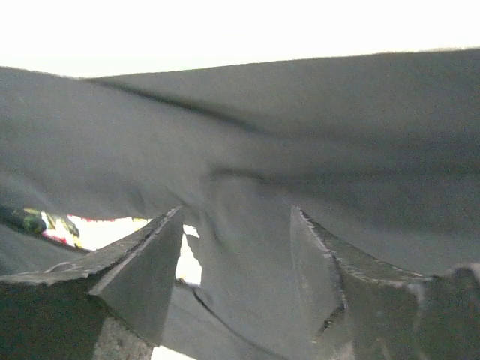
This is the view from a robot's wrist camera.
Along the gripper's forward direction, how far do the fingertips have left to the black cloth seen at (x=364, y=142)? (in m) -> 0.047
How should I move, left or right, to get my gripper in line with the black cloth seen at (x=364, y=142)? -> right
